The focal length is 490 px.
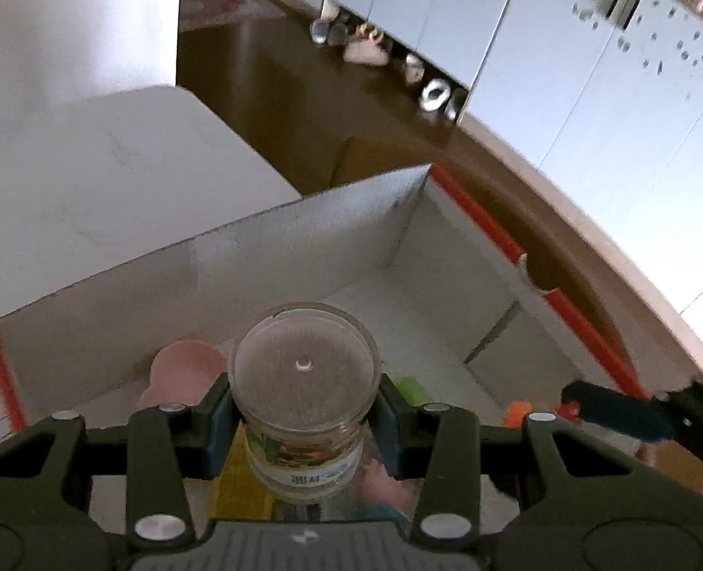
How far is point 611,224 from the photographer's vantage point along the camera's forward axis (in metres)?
1.640

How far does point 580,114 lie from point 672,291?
73.4 cm

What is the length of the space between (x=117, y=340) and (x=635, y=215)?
1.775m

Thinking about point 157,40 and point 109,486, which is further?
point 157,40

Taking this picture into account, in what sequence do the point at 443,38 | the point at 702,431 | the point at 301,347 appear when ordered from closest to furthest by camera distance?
the point at 301,347
the point at 702,431
the point at 443,38

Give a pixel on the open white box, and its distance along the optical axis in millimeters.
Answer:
[244, 258], 253 millimeters

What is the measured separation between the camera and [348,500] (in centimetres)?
25.1

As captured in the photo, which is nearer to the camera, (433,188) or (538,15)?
(433,188)

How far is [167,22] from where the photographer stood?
3.349ft

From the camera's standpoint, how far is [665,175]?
1.384 meters

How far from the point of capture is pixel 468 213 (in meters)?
0.293

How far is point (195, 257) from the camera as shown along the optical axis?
227 millimetres

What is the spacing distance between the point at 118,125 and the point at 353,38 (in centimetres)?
194.8

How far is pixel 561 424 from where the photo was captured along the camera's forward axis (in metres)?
0.095

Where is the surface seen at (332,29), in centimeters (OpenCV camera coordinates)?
(-7.1, -124.2, 214.1)

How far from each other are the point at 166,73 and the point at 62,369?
3.797 feet

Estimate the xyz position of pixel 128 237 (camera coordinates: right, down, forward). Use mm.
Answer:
(-165, -35, 336)

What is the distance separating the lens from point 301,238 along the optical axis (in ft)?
0.900

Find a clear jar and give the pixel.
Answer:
(306,388)
